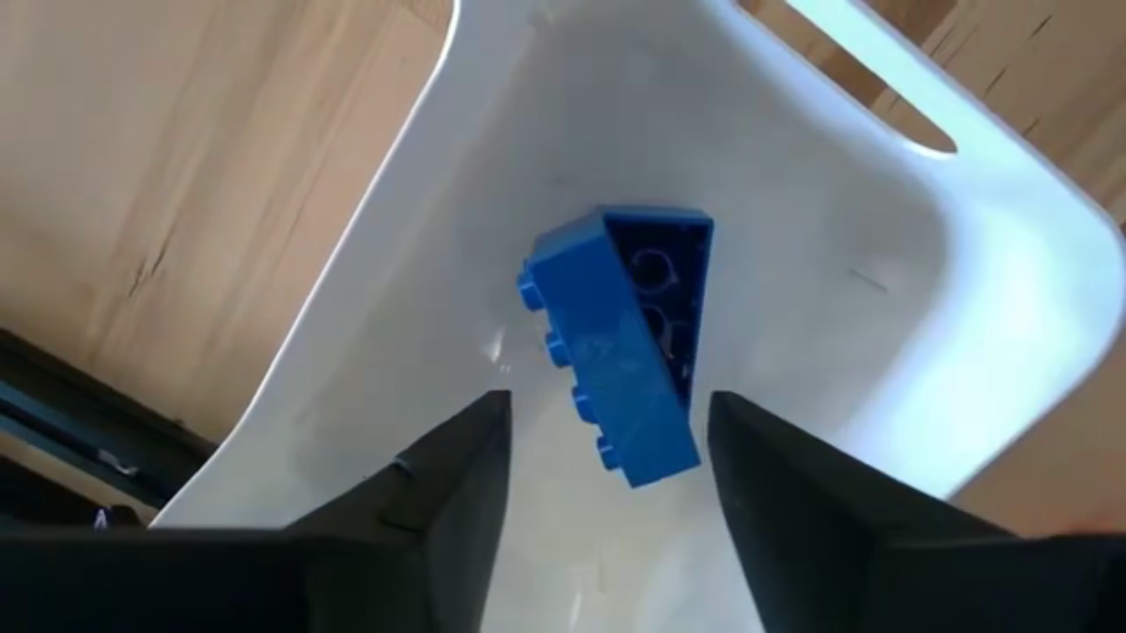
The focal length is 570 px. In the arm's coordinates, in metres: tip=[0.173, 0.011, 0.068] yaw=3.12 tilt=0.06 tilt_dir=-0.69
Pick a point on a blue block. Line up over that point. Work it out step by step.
Blue block: pixel (616, 269)
Spot straight below the gripper: (615, 366)
Error right in the picture ≈ -0.001 m
Error up in the picture ≈ 0.024 m
Picture right, in the arm's axes = (cos(yaw), sin(yaw)) = (cos(3.12), sin(3.12)) = (-1.000, 0.022)
Picture up, in the arm's axes = (-sin(yaw), cos(yaw)) = (-0.022, -1.000)
Move = error right × picture right + error up × picture up = -0.001 × (-1.000, 0.022) + 0.024 × (-0.022, -1.000) = (0.000, -0.024) m
Target = tip + move = (0.173, 0.011) + (0.000, -0.024) = (0.173, -0.013) m
Distance to move = √(0.000² + (-0.024)²) = 0.024 m
Lined up before the move (within 0.02 m)? 0.024 ≥ 0.02, so no
